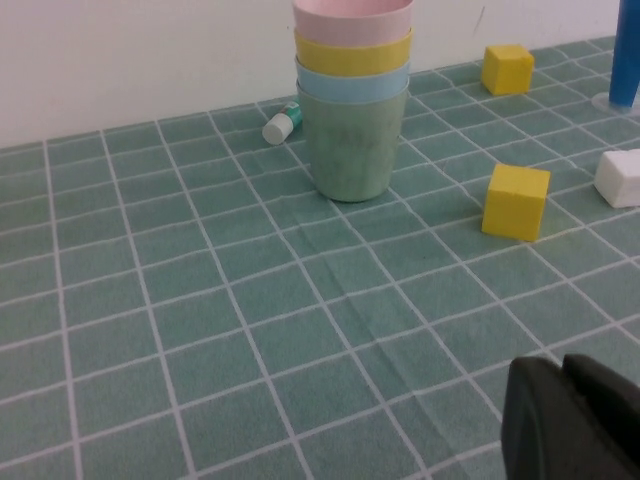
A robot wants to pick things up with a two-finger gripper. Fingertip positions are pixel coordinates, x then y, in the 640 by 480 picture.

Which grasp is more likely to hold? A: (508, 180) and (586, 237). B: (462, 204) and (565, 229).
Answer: B

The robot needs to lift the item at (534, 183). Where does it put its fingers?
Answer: [[469, 207], [557, 223]]

